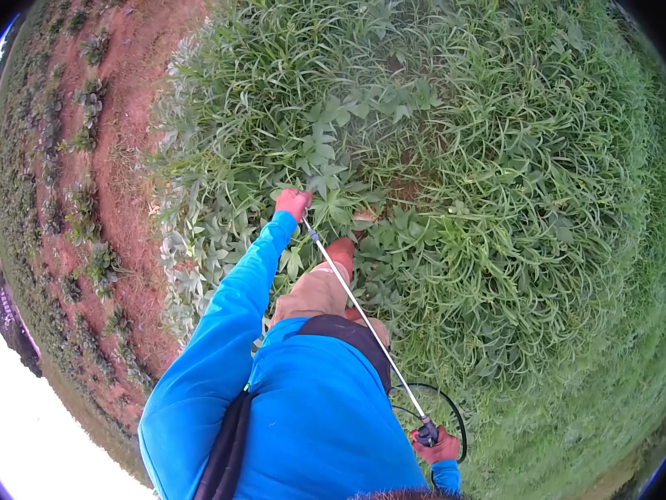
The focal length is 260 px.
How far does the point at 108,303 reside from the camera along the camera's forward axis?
175.4cm

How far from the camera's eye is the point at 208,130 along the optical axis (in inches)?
32.66

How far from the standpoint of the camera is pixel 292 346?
470 millimetres

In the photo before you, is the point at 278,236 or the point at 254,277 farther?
the point at 278,236

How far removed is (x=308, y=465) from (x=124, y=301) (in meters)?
2.43

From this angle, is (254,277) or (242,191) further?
(242,191)

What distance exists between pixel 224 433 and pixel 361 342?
1.246ft

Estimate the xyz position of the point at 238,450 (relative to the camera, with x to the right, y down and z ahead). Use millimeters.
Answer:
(-77, 164, 151)

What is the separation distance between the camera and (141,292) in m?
1.68

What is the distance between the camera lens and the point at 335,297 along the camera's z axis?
0.65 meters

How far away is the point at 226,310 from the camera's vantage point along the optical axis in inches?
14.87

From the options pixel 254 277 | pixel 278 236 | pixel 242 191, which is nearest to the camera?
pixel 254 277

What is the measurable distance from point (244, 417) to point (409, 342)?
95.8 centimetres

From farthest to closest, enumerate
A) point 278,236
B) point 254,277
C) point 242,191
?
1. point 242,191
2. point 278,236
3. point 254,277

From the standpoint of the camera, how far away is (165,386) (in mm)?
179

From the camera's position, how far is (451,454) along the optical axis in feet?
1.38

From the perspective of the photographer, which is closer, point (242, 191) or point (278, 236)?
point (278, 236)

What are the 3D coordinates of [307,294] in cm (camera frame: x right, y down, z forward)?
(-6.2, 10.7, 60.8)

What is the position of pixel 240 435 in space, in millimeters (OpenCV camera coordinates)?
(-80, 161, 169)

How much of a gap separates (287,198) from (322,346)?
0.32 m

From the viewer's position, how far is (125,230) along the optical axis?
1.49 meters

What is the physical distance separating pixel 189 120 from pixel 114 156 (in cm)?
117.3

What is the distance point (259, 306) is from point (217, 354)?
0.571 ft
